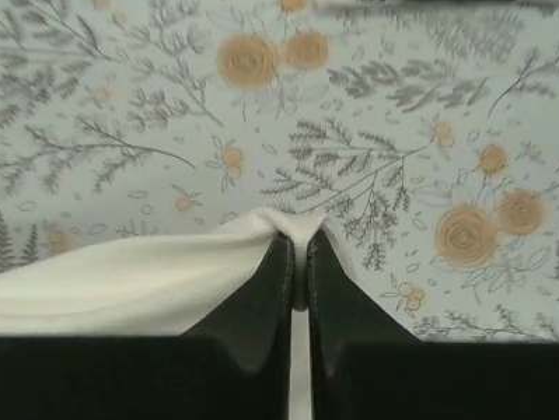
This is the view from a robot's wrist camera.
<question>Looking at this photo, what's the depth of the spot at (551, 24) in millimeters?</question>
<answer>369 mm.</answer>
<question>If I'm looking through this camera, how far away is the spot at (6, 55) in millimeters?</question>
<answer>357 mm.</answer>
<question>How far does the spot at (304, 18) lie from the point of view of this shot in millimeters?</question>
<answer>365 mm.</answer>
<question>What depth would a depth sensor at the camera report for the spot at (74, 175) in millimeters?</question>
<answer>346 mm.</answer>
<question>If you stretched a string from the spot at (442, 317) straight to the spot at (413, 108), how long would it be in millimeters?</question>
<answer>135 mm.</answer>
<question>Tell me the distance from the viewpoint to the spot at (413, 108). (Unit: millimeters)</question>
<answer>358 mm.</answer>
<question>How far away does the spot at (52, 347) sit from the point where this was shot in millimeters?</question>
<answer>36 mm.</answer>
